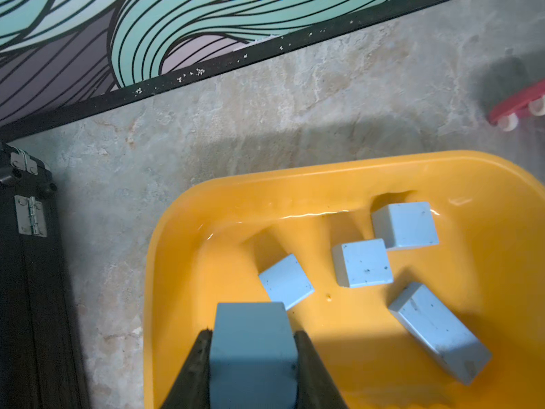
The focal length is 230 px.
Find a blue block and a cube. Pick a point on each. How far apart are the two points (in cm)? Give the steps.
Blue block: pixel (252, 355), depth: about 7.7 cm
Cube: pixel (361, 264), depth: about 16.2 cm
Offset in the image plane: about 7.9 cm
Depth offset = 16.2 - 7.7 = 8.5 cm
Straight-line distance = sqrt(offset in the image plane^2 + depth offset^2) = sqrt(7.9^2 + 8.5^2) = 11.6 cm
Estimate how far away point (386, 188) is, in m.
0.175
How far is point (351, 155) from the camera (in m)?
0.216
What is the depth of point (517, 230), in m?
0.147
